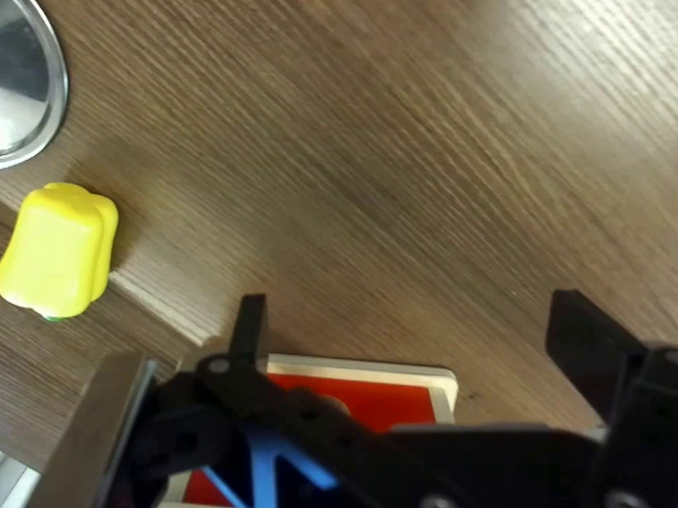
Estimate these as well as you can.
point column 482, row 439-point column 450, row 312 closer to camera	point column 482, row 439
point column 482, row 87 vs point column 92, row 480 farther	point column 482, row 87
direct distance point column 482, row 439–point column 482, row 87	18 cm
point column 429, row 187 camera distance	25 cm
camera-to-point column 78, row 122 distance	24 cm
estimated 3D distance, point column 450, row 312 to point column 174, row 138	17 cm
